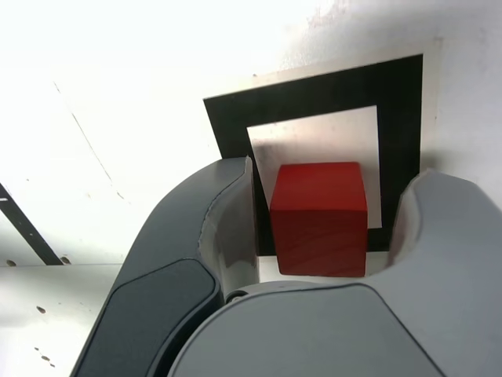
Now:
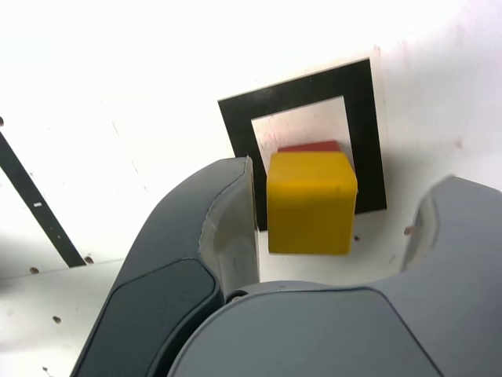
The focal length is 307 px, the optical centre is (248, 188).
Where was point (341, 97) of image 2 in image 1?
[373, 107]
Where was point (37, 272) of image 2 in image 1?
[14, 265]
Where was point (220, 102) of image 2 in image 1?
[206, 101]
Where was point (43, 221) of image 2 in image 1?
[11, 216]
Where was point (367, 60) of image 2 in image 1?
[419, 56]
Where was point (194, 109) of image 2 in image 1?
[174, 107]
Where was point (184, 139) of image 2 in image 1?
[162, 143]
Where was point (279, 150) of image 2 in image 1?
[283, 166]
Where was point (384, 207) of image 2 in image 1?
hidden
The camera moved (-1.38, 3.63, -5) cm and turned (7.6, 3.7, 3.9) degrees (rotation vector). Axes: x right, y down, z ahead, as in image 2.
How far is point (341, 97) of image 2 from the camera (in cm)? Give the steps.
Same point in image 1: (373, 107)
Lens distortion: small
Corrected for the turn = (373, 107) rotated by (-7.6, -3.7, -3.9) degrees = (343, 143)
Shift in y = 143 − 97 = 46 px
Pixels from centre = 143 − 188 = -45 px
Depth = (focal length × move down − pixels from centre × move ahead) ÷ shift = (307 × 3.63 − (-45) × (-5)) ÷ 46 = (1114.41 − 225) ÷ 46 = 889.41 ÷ 46 = 19.3 cm
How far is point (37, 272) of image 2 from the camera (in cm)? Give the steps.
Same point in image 1: (14, 265)
Lens distortion: small
Corrected for the turn = (14, 265) rotated by (-7.6, -3.7, -3.9) degrees = (-24, 334)
Shift in y = 334 − 272 = 62 px
Pixels from centre = 334 − 188 = 146 px
Depth = (focal length × move down − pixels from centre × move ahead) ÷ shift = (307 × 3.63 − 146 × (-5)) ÷ 62 = (1114.41 − (-730)) ÷ 62 = 1844.41 ÷ 62 = 29.7 cm
